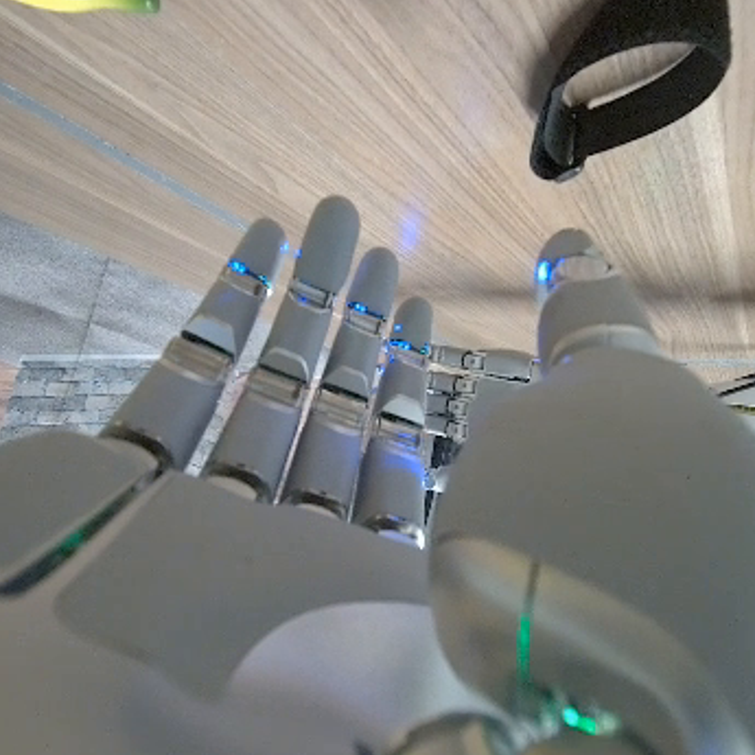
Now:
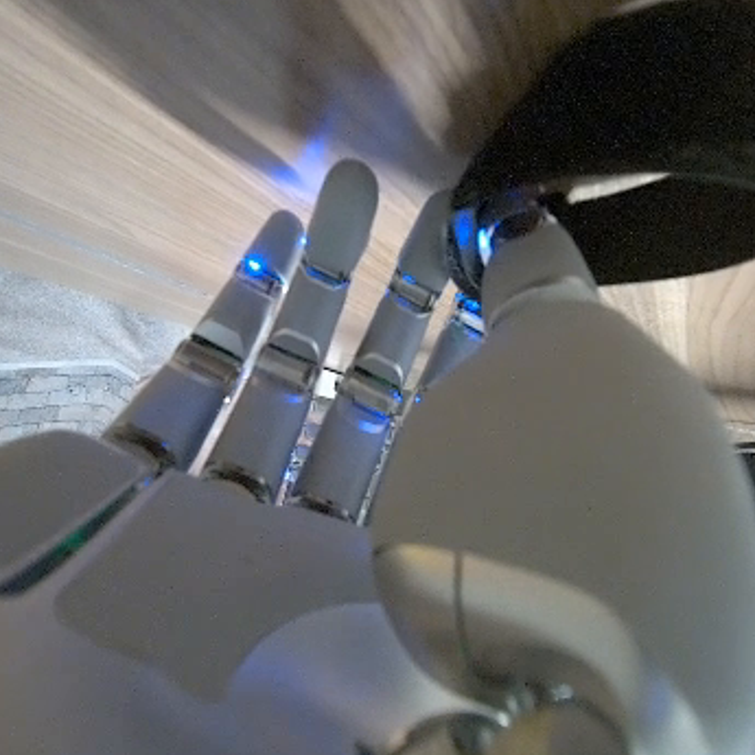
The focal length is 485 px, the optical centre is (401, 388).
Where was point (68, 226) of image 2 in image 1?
[226, 191]
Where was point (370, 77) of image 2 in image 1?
out of view
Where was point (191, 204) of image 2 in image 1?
[337, 133]
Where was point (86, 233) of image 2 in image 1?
[237, 196]
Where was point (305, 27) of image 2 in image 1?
out of view
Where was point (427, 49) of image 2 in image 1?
out of view
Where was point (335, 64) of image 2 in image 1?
out of view
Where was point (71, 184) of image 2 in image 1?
[250, 133]
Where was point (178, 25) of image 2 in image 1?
out of view
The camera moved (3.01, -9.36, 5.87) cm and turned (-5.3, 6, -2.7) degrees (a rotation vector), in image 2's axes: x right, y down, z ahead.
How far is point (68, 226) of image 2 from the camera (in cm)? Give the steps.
In image 1: (226, 191)
Lens distortion: small, but non-square pixels can throw off triangulation
Depth ≈ 28.5 cm
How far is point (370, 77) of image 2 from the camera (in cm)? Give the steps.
In image 1: out of view, so can't triangulate
Depth ≈ 10.6 cm
